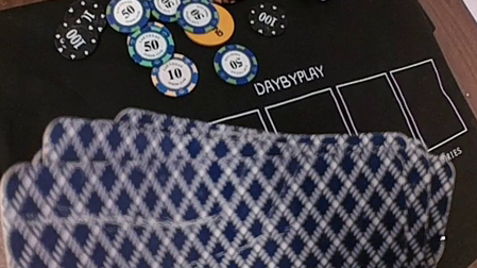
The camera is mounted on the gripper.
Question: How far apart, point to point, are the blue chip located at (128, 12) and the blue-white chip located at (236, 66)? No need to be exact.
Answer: around 11 cm

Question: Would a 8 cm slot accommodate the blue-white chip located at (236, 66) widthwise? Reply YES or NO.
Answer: YES

